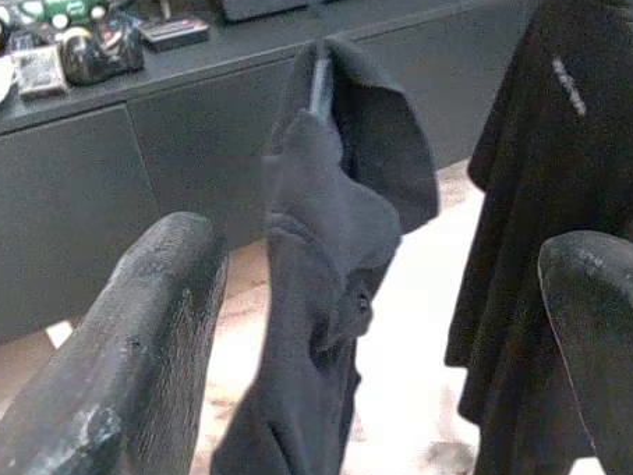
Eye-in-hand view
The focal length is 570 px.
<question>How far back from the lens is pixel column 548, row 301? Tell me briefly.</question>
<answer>Close to 96 mm.</answer>
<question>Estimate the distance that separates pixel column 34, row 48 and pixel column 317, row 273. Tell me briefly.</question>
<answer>About 859 mm, straight-line.</answer>
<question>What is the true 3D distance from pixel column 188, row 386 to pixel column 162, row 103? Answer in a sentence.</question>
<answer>The distance is about 797 mm.</answer>
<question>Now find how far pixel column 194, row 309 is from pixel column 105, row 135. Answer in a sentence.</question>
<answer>It's about 792 mm.</answer>
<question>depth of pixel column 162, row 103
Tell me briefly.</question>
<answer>817 mm from the camera.</answer>
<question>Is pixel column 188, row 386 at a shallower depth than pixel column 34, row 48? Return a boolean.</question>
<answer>true</answer>
